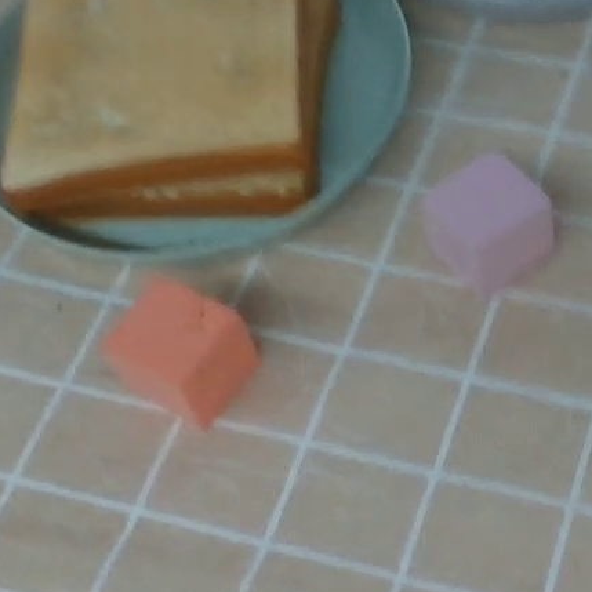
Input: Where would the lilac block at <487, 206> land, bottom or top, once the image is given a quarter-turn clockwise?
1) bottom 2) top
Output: 1)
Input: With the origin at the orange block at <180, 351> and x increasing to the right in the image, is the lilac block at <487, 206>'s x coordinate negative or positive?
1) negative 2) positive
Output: 2)
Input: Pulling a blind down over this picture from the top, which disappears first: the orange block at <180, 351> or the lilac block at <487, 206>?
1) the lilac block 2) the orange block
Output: 1)
